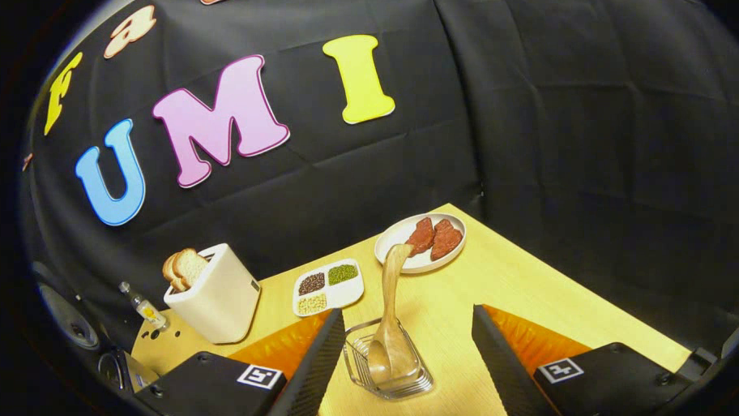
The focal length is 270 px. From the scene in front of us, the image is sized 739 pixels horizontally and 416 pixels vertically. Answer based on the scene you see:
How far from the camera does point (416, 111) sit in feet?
2.55

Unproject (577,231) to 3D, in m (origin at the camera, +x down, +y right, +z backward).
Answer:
(0.097, 0.669, -0.650)

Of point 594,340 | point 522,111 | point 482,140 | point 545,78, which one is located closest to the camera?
point 594,340

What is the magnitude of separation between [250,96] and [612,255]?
122.2 cm

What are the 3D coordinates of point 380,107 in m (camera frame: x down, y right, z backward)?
(-0.343, 0.026, -0.737)

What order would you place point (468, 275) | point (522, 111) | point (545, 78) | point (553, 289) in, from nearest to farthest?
point (553, 289)
point (468, 275)
point (545, 78)
point (522, 111)

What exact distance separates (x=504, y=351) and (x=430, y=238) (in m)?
0.47

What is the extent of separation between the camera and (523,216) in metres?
0.82

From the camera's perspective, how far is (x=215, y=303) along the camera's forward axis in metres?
0.40

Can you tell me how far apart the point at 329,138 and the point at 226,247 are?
429 millimetres

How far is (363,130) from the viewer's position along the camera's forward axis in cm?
73.8

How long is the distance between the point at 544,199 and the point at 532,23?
65.9cm

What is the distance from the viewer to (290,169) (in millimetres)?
696

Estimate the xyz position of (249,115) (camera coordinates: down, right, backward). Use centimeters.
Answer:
(-27.4, -33.4, -61.3)

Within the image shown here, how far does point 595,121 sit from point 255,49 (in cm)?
98.8

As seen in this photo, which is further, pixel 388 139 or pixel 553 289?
pixel 388 139

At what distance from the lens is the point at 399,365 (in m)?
0.21

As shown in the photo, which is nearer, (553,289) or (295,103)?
(553,289)

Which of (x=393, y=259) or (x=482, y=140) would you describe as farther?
(x=482, y=140)

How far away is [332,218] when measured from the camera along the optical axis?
2.547ft

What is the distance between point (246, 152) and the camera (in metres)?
0.64

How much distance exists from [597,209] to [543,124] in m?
0.35

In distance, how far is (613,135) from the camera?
442 mm
